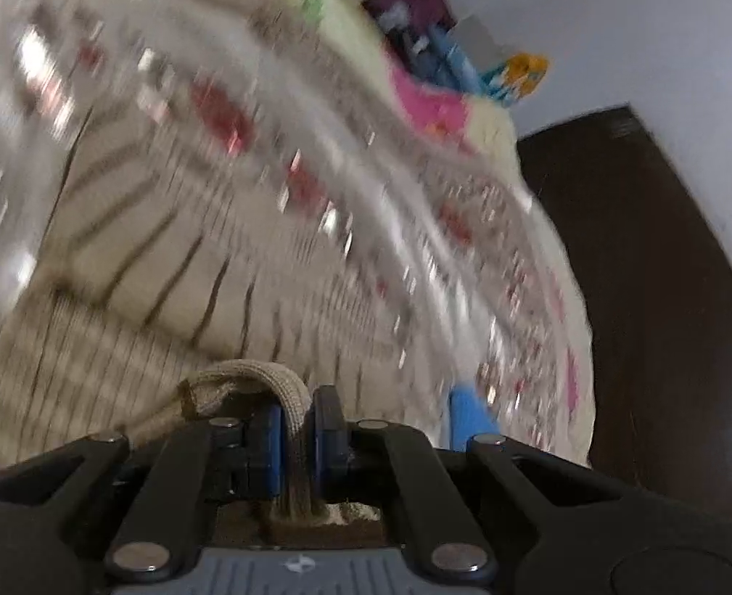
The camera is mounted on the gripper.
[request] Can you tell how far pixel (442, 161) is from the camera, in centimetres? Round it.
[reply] The depth is 109 centimetres.
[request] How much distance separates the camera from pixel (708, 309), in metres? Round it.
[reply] Close to 1.15 metres.
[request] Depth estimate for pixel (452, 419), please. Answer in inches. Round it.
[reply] Pixel (452, 419) sits about 25 inches away.
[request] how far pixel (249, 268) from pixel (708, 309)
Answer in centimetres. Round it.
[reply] About 120 centimetres apart.
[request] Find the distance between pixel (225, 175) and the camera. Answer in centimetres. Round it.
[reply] 41 centimetres, roughly.
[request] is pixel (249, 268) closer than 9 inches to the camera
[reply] No.
